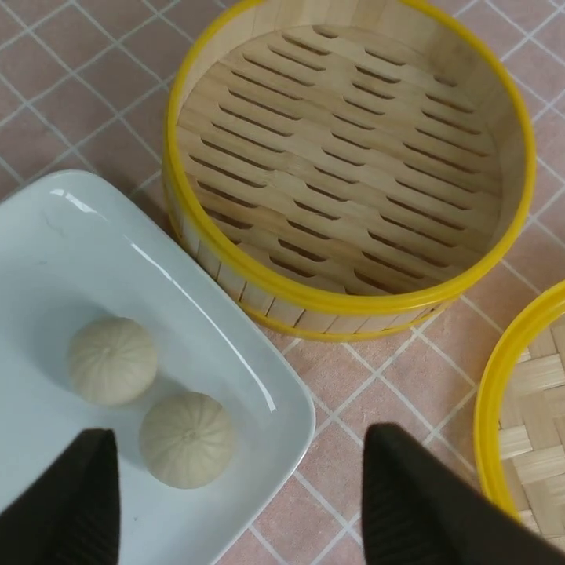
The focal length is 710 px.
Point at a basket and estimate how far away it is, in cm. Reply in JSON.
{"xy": [349, 162], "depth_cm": 47.0}
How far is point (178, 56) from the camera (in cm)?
51.9
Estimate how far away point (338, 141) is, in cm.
47.2
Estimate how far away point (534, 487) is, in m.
0.42
